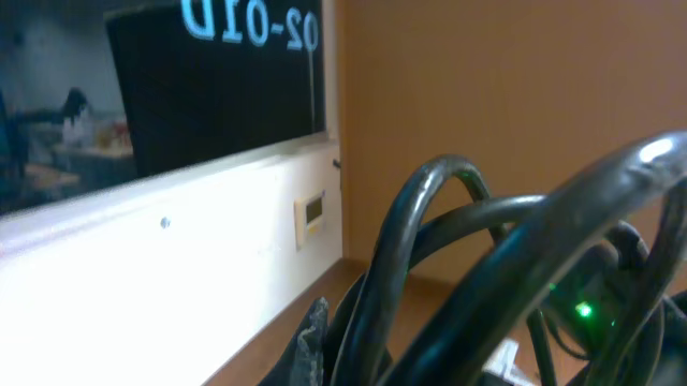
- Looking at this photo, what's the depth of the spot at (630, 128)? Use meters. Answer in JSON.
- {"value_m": 0.69}
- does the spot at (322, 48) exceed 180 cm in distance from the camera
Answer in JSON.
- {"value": false}
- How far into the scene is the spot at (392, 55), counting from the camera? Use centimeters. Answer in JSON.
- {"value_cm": 88}
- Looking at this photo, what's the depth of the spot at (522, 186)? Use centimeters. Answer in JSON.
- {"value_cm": 82}
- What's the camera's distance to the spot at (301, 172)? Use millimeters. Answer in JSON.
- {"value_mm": 859}
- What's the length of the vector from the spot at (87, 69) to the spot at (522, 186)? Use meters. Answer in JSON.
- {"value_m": 0.86}
